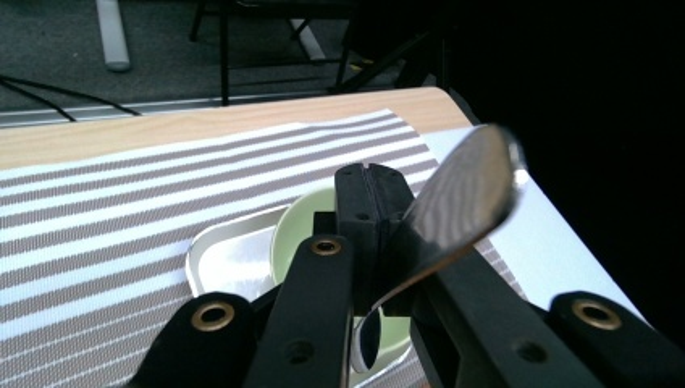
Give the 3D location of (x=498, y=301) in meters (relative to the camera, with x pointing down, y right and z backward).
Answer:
(0.019, 0.027, -0.061)

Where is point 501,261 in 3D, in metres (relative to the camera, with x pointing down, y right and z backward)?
(0.070, 0.167, -0.367)

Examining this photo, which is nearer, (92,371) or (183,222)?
(92,371)

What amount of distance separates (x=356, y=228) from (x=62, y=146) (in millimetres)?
337

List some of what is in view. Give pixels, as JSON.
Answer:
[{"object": "spoon", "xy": [464, 194]}]

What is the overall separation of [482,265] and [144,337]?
24.7 centimetres

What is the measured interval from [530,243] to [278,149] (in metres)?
0.299

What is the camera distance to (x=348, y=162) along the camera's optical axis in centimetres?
37.2

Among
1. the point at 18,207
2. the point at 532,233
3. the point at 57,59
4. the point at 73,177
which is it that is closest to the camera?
the point at 18,207

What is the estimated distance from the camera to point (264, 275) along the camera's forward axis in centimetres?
28.0

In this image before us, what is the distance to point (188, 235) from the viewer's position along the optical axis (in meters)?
0.282

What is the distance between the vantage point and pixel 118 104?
1.068 meters

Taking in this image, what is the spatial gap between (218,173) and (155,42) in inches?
47.53

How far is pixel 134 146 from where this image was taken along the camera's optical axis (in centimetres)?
32.6

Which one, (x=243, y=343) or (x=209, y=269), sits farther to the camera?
(x=209, y=269)

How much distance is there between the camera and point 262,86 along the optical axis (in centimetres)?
126.2

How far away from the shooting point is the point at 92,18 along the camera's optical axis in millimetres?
1224

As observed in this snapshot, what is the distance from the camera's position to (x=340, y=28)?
1620 millimetres
